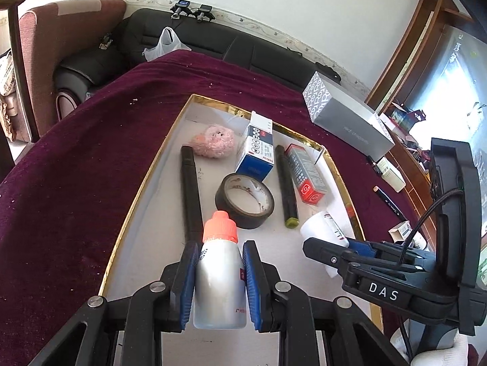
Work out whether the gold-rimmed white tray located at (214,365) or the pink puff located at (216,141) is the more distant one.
pink puff
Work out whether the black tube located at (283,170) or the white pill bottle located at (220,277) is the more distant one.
black tube
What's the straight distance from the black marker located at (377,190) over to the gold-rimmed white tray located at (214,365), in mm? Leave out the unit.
476
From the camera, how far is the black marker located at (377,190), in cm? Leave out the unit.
37.5
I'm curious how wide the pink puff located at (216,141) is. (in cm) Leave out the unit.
4.8
